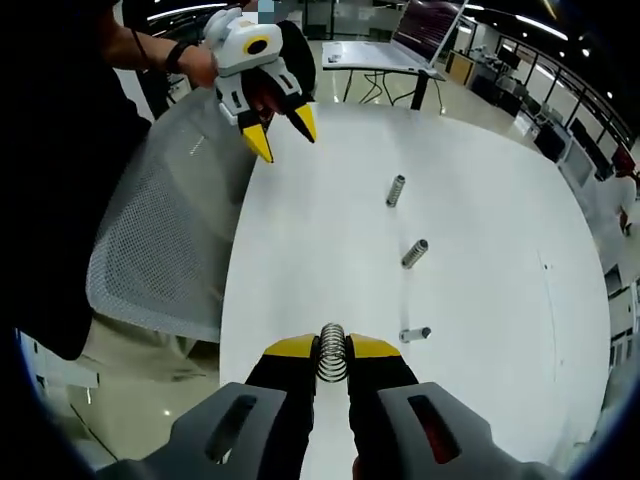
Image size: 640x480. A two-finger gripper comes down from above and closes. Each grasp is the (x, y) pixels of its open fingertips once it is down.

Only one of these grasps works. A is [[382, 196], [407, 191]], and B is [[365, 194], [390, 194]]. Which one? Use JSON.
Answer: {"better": "A", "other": "finger_hits_object"}

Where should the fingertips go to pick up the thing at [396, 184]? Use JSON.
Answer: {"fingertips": [[383, 188], [406, 197]]}

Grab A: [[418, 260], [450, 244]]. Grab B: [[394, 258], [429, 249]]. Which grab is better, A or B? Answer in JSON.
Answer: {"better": "B", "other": "finger_hits_object"}

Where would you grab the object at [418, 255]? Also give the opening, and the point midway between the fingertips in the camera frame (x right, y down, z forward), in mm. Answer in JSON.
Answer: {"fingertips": [[400, 256], [426, 255]], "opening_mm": 35, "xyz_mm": [103, 14, 241]}

